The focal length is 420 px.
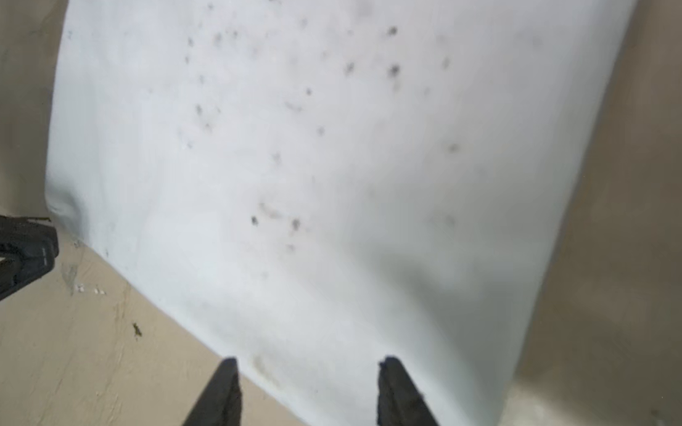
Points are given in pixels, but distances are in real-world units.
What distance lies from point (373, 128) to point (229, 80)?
59mm

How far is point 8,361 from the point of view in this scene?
270 millimetres

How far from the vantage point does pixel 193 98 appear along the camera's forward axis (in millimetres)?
156

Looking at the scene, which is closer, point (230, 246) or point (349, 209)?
point (349, 209)

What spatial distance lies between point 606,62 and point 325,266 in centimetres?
9.5

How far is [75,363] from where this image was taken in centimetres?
22.9

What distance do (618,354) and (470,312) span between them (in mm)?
34

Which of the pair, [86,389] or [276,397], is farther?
[86,389]

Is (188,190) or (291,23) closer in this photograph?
(291,23)

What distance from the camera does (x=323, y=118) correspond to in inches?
5.24

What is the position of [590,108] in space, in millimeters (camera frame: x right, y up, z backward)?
(62, 25, -106)

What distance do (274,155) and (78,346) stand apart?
17.1 centimetres

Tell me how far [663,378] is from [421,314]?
2.24 inches

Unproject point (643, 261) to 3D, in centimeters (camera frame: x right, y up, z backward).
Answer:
(7.2, -1.0, -10.8)

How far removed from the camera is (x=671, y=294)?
0.106 meters

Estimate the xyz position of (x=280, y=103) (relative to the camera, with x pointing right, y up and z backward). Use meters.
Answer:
(-0.021, 0.035, -0.139)

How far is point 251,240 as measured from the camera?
0.503 ft

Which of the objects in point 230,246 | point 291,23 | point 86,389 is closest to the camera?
point 291,23

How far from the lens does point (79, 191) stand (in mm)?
211

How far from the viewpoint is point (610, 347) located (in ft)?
0.370

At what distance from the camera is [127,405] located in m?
0.209

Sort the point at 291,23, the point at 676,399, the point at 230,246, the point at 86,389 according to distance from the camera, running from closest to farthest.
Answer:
1. the point at 676,399
2. the point at 291,23
3. the point at 230,246
4. the point at 86,389

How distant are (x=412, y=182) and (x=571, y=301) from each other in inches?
1.93
